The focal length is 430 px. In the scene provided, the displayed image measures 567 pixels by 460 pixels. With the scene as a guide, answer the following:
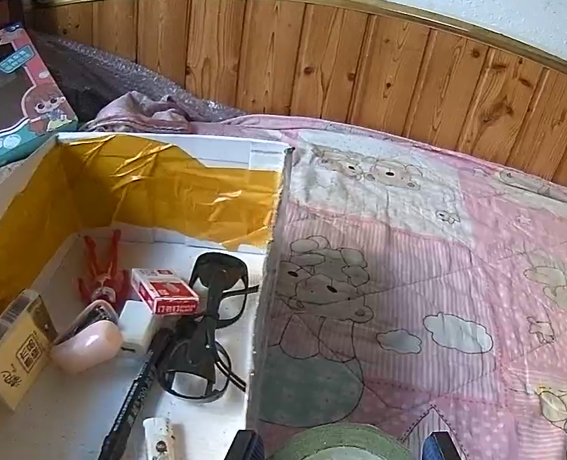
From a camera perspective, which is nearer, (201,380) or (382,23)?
(201,380)

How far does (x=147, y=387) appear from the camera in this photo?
0.932 ft

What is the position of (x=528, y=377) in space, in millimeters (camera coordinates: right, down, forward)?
(220, 126, 326)

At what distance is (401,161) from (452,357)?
14.65 inches

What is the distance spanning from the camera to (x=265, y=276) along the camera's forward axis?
0.220 metres

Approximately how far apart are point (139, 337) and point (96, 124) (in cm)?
36.9

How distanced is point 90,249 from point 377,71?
479 mm

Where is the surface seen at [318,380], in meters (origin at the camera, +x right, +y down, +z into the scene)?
(0.026, 0.114, 0.313)

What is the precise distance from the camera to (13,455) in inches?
9.22

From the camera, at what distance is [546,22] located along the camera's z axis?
0.519 meters

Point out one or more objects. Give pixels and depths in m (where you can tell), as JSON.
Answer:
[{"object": "cardboard box", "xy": [265, 302]}, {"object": "black marker", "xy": [132, 408], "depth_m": 0.267}, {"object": "red clip", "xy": [99, 269], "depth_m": 0.383}, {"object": "tan carton", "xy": [12, 357], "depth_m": 0.261}, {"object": "small white tube", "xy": [159, 450], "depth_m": 0.248}, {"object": "pink case", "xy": [87, 344], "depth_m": 0.281}]

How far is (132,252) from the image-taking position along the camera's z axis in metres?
0.413

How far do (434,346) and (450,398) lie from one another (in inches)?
2.14

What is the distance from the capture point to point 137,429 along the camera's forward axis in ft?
0.868

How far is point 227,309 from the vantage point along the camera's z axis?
14.03 inches

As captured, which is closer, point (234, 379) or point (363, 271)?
point (234, 379)

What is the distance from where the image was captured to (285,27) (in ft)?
2.032

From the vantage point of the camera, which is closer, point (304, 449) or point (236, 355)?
point (304, 449)
